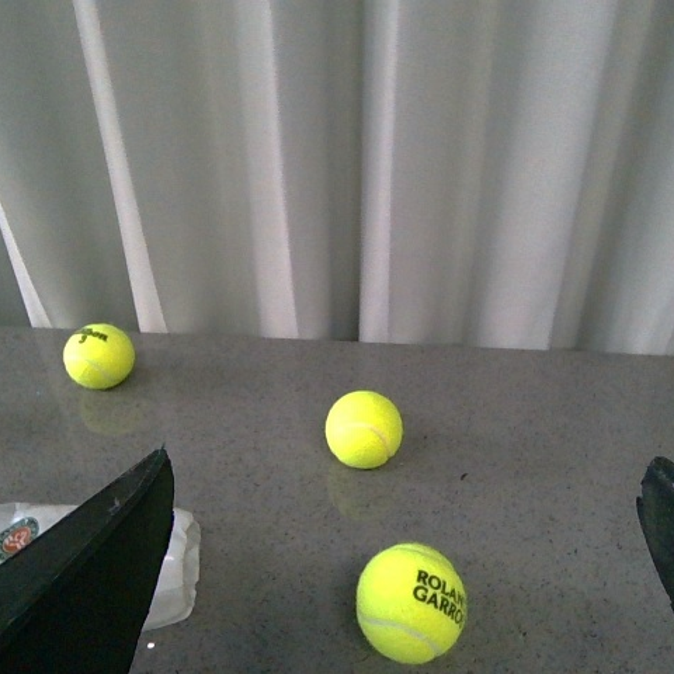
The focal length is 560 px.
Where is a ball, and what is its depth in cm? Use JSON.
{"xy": [412, 596], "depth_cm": 31.4}
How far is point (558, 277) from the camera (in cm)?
64.7
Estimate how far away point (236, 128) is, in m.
0.598
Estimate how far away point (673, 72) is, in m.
0.551
